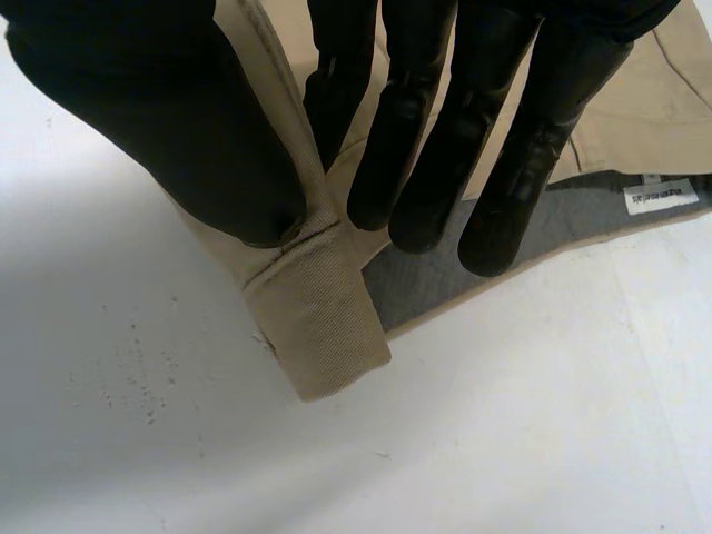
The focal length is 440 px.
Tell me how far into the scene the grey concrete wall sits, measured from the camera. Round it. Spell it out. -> Not in frame
Tell me the distance between the surface at column 552, row 206 and the white table @ column 501, row 446. Round it. Spell it out. -> Thirteen centimetres
Locate a small white label with one point. -> column 658, row 197
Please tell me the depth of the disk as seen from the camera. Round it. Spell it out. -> No disk in view
